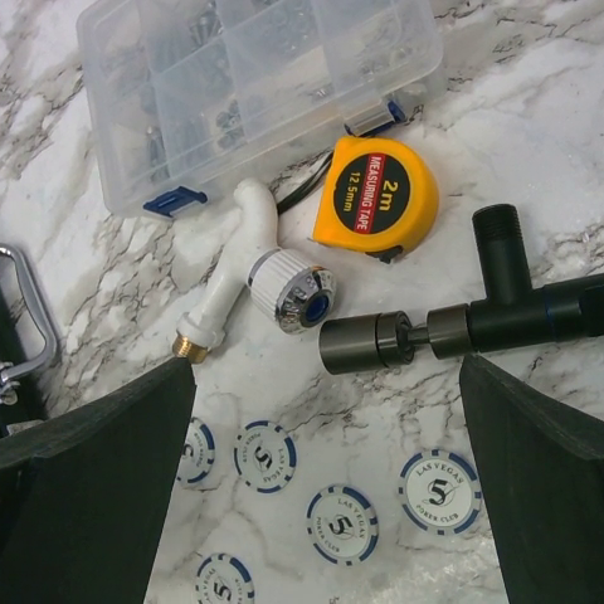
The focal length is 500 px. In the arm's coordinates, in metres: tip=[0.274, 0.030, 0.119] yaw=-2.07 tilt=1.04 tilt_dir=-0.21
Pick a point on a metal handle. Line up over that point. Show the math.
Metal handle: at (4, 374)
Spot straight below the gripper: (426, 364)
Offset right in the image ≈ -0.285 m
Offset up in the image ≈ -0.006 m
Image right, in the arm's axes = (cos(yaw), sin(yaw)) = (cos(-2.07), sin(-2.07)) = (-0.479, -0.878)
Image up, in the arm's axes = (-sin(yaw), cos(yaw)) = (0.878, -0.479)
Move = offset right * image right + offset up * image up = -0.285 * (-0.479, -0.878) + (-0.006) * (0.878, -0.479) = (0.131, 0.253) m
Goal = tip + move = (0.274, 0.030) + (0.131, 0.253) = (0.405, 0.283) m
Length of the move = sqrt(0.131^2 + 0.253^2) = 0.285 m
Already lined up (within 0.02 m)? 0.285 >= 0.02, so no
